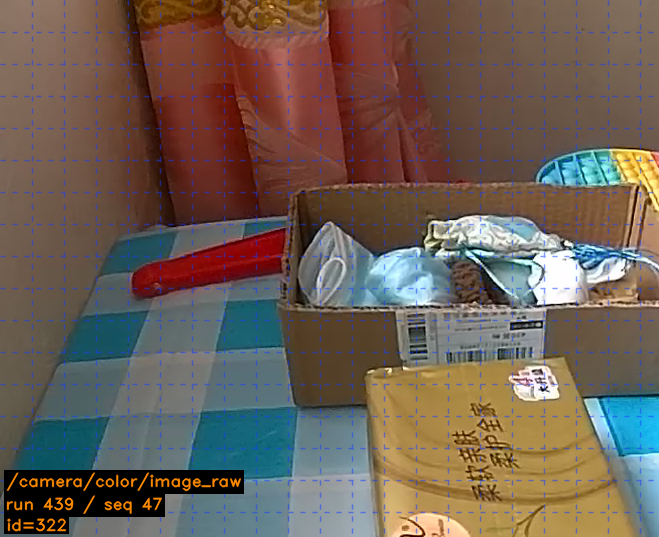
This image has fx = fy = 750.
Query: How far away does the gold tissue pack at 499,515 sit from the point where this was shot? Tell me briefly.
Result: Around 253 mm.
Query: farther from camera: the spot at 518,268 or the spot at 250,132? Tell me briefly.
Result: the spot at 250,132
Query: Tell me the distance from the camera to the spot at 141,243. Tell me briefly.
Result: I'd say 611 mm.
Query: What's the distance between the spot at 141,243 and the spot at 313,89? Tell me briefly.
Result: Roughly 194 mm.
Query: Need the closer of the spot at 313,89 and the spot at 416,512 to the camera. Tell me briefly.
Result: The spot at 416,512.
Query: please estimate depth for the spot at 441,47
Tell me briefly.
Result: I'd estimate 1198 mm.
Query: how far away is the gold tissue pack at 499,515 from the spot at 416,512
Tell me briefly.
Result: It comes to 30 mm.
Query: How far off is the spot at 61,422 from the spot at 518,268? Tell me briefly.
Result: Roughly 283 mm in a straight line.
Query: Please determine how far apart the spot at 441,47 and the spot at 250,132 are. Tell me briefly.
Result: About 626 mm apart.
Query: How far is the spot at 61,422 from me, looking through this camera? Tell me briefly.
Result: Somewhere near 422 mm.
